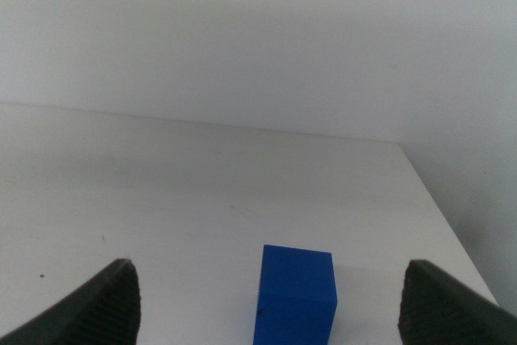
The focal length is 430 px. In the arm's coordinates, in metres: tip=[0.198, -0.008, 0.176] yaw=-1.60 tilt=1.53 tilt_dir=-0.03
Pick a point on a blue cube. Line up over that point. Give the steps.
Blue cube: pixel (297, 291)
Spot straight below the gripper: below the picture
Offset right in the picture ≈ 0.029 m
Offset up in the picture ≈ 0.123 m
Picture right, in the arm's axes = (cos(yaw), sin(yaw)) = (cos(-1.60), sin(-1.60)) = (-0.029, -1.000)
Picture up, in the arm's axes = (-sin(yaw), cos(yaw)) = (1.000, -0.029)
Move = offset right × picture right + offset up × picture up = 0.029 × (-0.029, -1.000) + 0.123 × (1.000, -0.029) = (0.122, -0.033) m
Target = tip + move = (0.198, -0.008) + (0.122, -0.033) = (0.320, -0.041) m
Distance to move = √(0.122² + (-0.033)²) = 0.126 m
Lined up already (within 0.02 m)? 0.126 ≥ 0.02, so no
